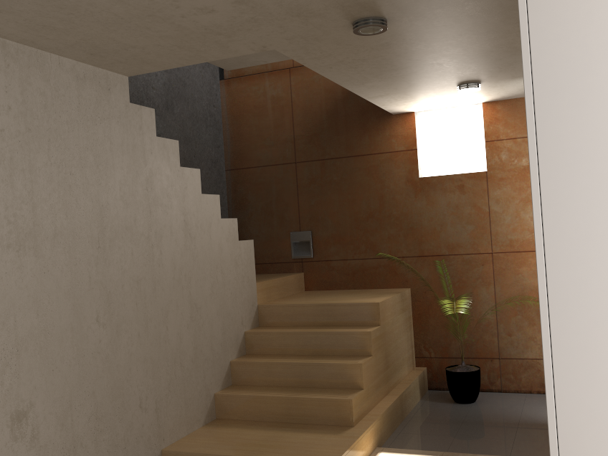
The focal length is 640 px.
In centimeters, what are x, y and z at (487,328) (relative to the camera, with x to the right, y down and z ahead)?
(160, 87, 553)

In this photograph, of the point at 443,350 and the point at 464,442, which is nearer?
the point at 464,442

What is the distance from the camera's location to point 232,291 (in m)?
4.93

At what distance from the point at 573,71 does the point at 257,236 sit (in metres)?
5.00

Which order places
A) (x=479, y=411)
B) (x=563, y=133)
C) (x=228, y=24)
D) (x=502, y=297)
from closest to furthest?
1. (x=563, y=133)
2. (x=228, y=24)
3. (x=479, y=411)
4. (x=502, y=297)

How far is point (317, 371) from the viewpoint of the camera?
4.55 m

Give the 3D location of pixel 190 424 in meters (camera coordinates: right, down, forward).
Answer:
(-0.76, 1.32, 4.30)

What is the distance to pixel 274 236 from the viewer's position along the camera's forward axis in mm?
6328

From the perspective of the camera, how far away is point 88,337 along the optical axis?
11.4 ft

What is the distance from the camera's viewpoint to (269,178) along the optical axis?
633cm

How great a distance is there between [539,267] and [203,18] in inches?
80.0

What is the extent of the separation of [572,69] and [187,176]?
10.7ft

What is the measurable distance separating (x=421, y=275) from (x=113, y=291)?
267 centimetres

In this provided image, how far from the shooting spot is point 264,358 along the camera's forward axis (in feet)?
15.8

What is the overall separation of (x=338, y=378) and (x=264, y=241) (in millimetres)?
2197

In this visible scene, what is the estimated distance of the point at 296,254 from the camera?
20.4 ft

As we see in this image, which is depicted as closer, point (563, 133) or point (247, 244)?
point (563, 133)

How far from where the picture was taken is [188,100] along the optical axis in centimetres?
599

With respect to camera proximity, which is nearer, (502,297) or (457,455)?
(457,455)

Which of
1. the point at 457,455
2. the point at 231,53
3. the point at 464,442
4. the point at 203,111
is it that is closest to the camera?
the point at 231,53

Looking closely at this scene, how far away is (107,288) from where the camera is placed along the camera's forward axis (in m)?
3.64

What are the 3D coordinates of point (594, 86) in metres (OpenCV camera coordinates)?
(0.71, -0.35, 1.53)

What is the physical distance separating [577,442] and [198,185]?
344cm
